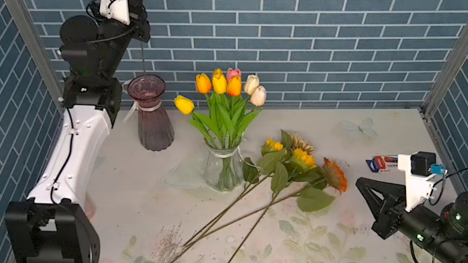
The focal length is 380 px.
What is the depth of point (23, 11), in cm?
98.0
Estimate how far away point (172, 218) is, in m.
0.99
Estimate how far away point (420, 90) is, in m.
1.23
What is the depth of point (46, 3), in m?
0.99
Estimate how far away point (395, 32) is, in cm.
106.2
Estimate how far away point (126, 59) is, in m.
1.12
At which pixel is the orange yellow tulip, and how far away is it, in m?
(219, 81), 0.859 m
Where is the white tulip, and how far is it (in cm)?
(251, 83), 86.7 cm
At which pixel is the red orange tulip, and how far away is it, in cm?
(233, 84), 84.4 cm
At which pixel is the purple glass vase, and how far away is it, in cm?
(156, 135), 108.4 cm
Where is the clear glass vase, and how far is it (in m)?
(224, 171), 1.016 m
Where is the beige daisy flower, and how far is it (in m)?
(297, 142), 1.067 m
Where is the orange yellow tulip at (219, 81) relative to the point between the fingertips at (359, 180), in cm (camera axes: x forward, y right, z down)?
17.1, -25.8, -20.8
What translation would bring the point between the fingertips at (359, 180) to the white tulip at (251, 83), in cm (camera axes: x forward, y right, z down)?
17.9, -18.6, -20.3
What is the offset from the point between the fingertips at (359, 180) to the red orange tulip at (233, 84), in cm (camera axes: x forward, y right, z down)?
15.6, -22.7, -19.7
